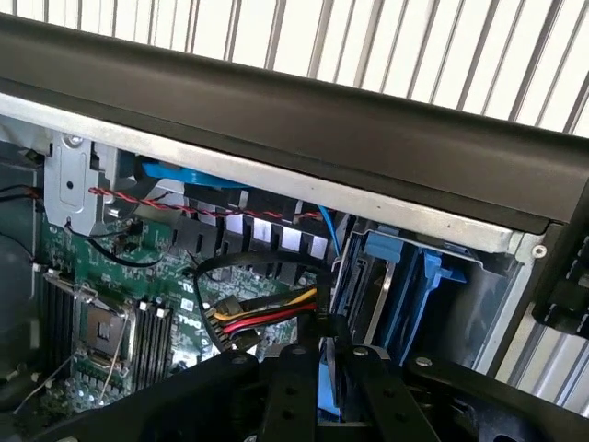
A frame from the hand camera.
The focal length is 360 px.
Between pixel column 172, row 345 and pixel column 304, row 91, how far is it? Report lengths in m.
About 0.332 metres.
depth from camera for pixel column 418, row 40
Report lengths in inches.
About 11.2 inches.
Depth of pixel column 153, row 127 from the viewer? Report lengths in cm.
About 16.6 centimetres.
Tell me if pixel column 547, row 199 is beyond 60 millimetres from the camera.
Yes.
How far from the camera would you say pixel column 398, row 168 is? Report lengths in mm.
About 140 millimetres.
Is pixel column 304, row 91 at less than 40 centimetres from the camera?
Yes.
